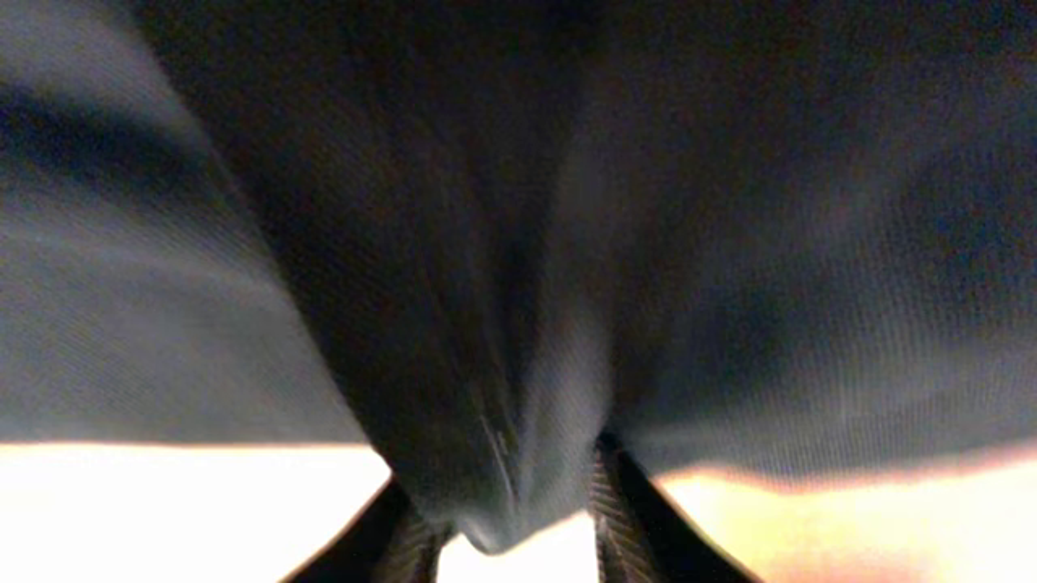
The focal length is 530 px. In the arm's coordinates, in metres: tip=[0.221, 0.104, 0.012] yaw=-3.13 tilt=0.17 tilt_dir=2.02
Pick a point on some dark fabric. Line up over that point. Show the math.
Dark fabric: at (548, 221)
Where the gripper would land: (508, 426)
Gap right in the picture: about 0.007 m
Gap up in the picture: about 0.045 m
Picture right, in the arm's axes = (cos(yaw), sin(yaw)) = (cos(-3.13), sin(-3.13)) = (-1.000, -0.012)
Picture up, in the arm's axes = (-sin(yaw), cos(yaw)) = (0.012, -1.000)
Move = gap right * picture right + gap up * picture up = 0.007 * (-1.000, -0.012) + 0.045 * (0.012, -1.000) = (-0.006, -0.045) m
New position = tip + move = (0.221, 0.104) + (-0.006, -0.045) = (0.215, 0.059) m
Length of the move = sqrt((-0.006)^2 + (-0.045)^2) = 0.045 m
Already lined up (within 0.02 m)? 0.045 >= 0.02, so no
